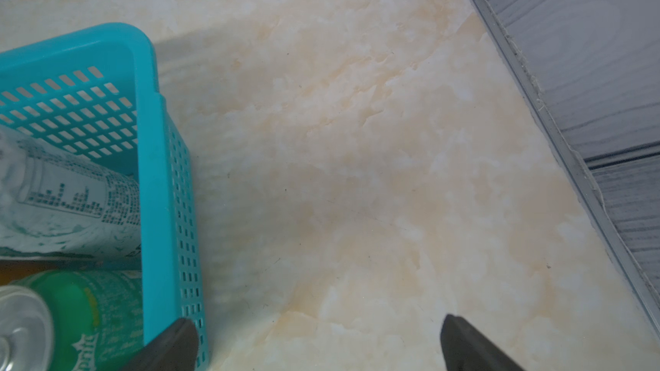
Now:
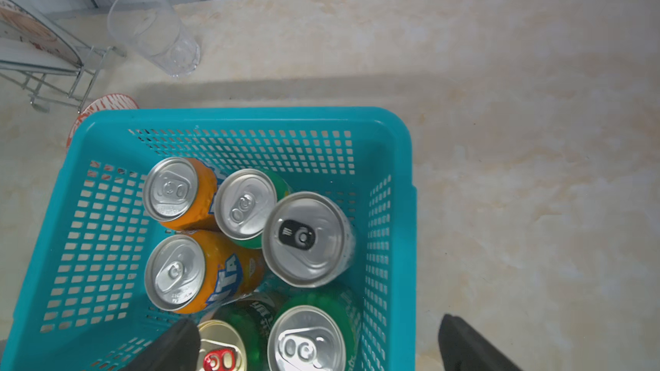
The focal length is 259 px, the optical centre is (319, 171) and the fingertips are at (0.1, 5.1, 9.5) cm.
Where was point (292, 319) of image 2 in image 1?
out of view
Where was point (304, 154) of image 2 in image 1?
[76, 125]
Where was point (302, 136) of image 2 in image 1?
[43, 94]
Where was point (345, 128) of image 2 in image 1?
[86, 64]
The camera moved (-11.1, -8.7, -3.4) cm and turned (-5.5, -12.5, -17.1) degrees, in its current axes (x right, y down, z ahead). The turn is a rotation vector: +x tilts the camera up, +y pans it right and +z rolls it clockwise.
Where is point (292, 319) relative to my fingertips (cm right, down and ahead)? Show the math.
Match in image 1: out of view, so can't triangulate
Depth by eye ≈ 17.9 cm
Right of the camera ≈ -1.9 cm
Down from the camera ≈ 9.5 cm
Offset = (right, down, depth) - fingertips = (-1.9, 9.5, 17.9) - (0.1, 5.1, 9.5) = (-2.0, 4.4, 8.4) cm
Would the fingertips close on that exact spot? no
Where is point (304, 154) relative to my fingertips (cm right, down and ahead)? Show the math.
Match in image 1: (76, 125)
Lens distortion: small
With the camera's turn undone = (76, 125) rotated by (5.5, 12.5, 17.1) degrees = (183, 54)
Disparity in x = 183 - 304 = -121 px
Pixels from centre = 183 - 319 = -136 px
Depth = (focal length * move right - pixels from centre * move ahead) / disparity = (259 * (-11.1) - (-136) * (-3.4)) / (-121) = (-2874.9 - 462.4) / (-121) = -3337.3 / (-121) = 27.6 cm
Right of the camera ≈ -1.7 cm
Down from the camera ≈ -1.7 cm
Offset = (right, down, depth) - fingertips = (-1.7, -1.7, 27.6) - (0.1, 5.1, 9.5) = (-1.8, -6.8, 18.1) cm
Would the fingertips close on that exact spot? no
